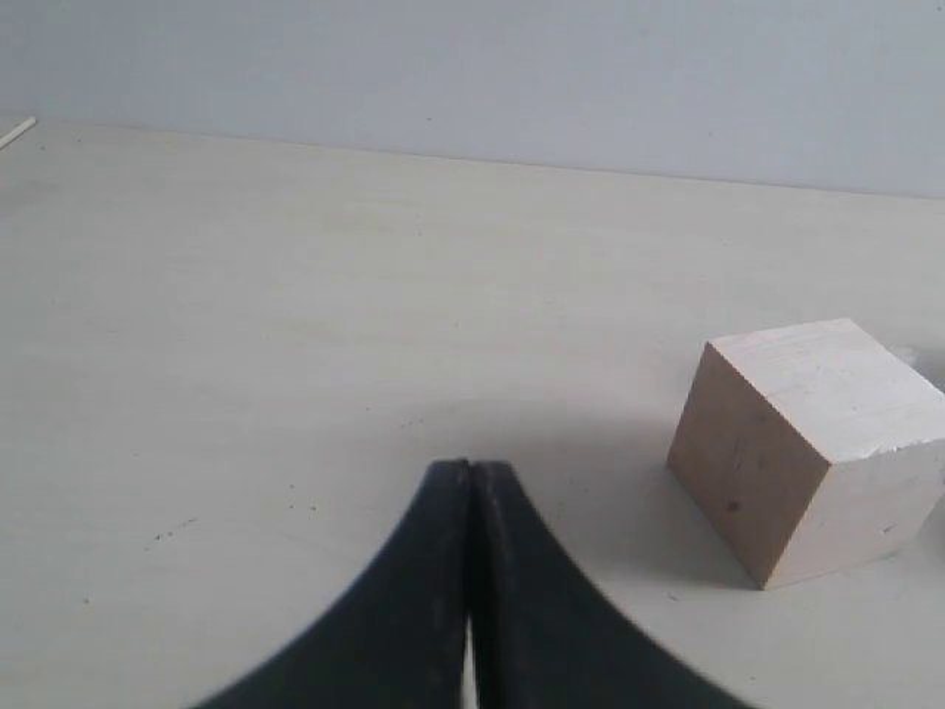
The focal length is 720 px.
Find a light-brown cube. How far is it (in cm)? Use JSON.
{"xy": [808, 449], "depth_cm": 27.7}
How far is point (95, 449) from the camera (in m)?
0.343
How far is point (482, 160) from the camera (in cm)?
66.5
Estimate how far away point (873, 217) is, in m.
0.638
